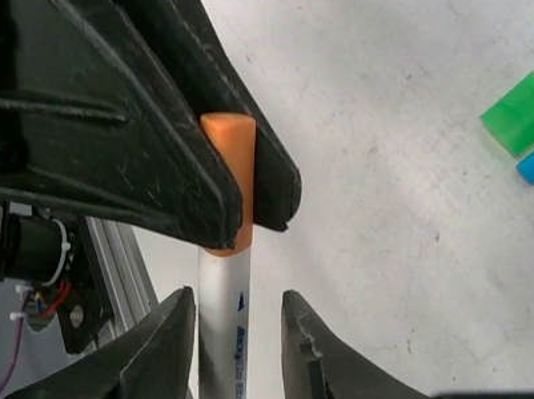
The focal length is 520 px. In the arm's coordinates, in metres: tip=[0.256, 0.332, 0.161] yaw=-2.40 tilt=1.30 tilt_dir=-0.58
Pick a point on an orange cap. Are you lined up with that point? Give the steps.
Orange cap: at (229, 131)
Spot straight below the gripper: (446, 348)
Gap right in the picture ≈ 0.034 m, ignoring height (the point only appears left of the landing spot because of the viewpoint)
Gap up in the picture ≈ 0.026 m
Picture right, in the arm's axes = (cos(yaw), sin(yaw)) = (cos(-2.40), sin(-2.40)) = (-0.737, -0.675)
Picture up, in the arm's axes = (-sin(yaw), cos(yaw)) = (0.675, -0.737)
Move = gap right × picture right + gap up × picture up = 0.034 × (-0.737, -0.675) + 0.026 × (0.675, -0.737) = (-0.008, -0.042) m
Goal = tip + move = (0.256, 0.332) + (-0.008, -0.042) = (0.248, 0.290) m
Distance to move = √((-0.008)² + (-0.042)²) = 0.043 m
Lined up (within 0.02 m)? 0.043 ≥ 0.02, so no
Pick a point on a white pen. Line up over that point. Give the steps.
White pen: at (224, 269)
Spot straight below the gripper: (446, 348)
Gap right in the picture ≈ 0.020 m, ignoring height (the point only appears left of the landing spot because of the viewpoint)
Gap up in the picture ≈ 0.001 m
Picture right, in the arm's axes = (cos(yaw), sin(yaw)) = (cos(-2.40), sin(-2.40)) = (-0.737, -0.675)
Picture up, in the arm's axes = (-sin(yaw), cos(yaw)) = (0.675, -0.737)
Move = gap right × picture right + gap up × picture up = 0.020 × (-0.737, -0.675) + 0.001 × (0.675, -0.737) = (-0.014, -0.014) m
Goal = tip + move = (0.256, 0.332) + (-0.014, -0.014) = (0.242, 0.318) m
Distance to move = √((-0.014)² + (-0.014)²) = 0.01980 m
Lined up already (within 0.02 m)? 0.01980 < 0.02, so yes
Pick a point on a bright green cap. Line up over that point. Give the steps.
Bright green cap: at (529, 111)
Spot straight below the gripper: (446, 348)
Gap right in the picture ≈ 0.057 m
Gap up in the picture ≈ 0.099 m
Picture right, in the arm's axes = (cos(yaw), sin(yaw)) = (cos(-2.40), sin(-2.40)) = (-0.737, -0.675)
Picture up, in the arm's axes = (-sin(yaw), cos(yaw)) = (0.675, -0.737)
Move = gap right × picture right + gap up × picture up = 0.057 × (-0.737, -0.675) + 0.099 × (0.675, -0.737) = (0.025, -0.111) m
Goal = tip + move = (0.256, 0.332) + (0.025, -0.111) = (0.281, 0.221) m
Distance to move = √(0.025² + (-0.111)²) = 0.114 m
Lined up already (within 0.02 m)? 0.114 ≥ 0.02, so no
